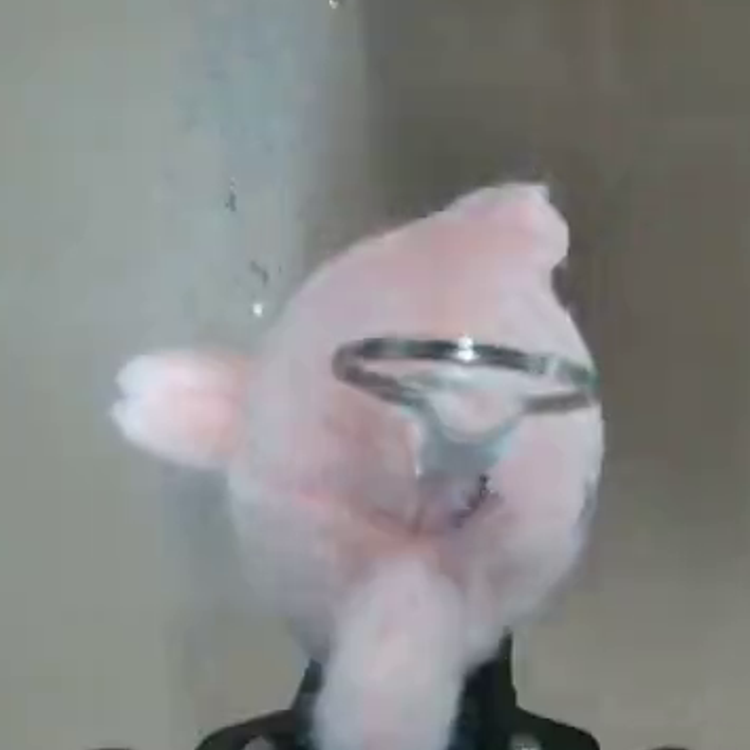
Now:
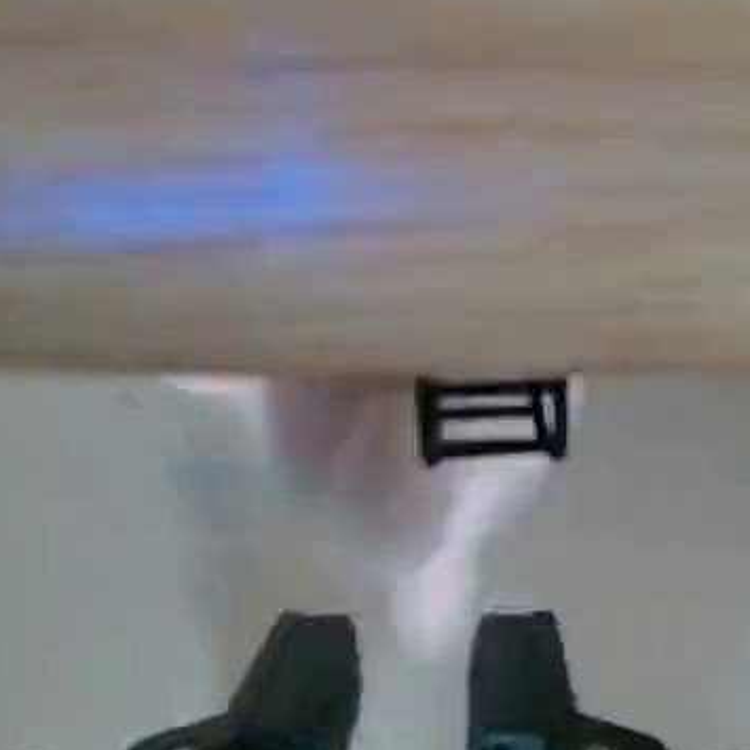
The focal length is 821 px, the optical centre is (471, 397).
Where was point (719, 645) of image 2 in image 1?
out of view
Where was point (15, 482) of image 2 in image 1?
out of view
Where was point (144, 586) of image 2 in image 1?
[124, 648]
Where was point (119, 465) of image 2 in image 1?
[116, 486]
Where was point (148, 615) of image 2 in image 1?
[123, 691]
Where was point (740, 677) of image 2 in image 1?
out of view
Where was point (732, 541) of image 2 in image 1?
out of view
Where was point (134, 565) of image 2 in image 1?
[115, 619]
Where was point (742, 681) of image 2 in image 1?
out of view
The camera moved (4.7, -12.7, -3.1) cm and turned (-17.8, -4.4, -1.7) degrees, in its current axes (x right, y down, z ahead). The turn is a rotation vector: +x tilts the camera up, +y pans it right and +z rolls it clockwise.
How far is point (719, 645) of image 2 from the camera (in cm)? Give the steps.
Match in image 1: out of view, so can't triangulate
Depth by eye ≈ 56.2 cm
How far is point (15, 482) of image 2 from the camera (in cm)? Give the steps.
Match in image 1: out of view, so can't triangulate
Depth by eye ≈ 44.7 cm
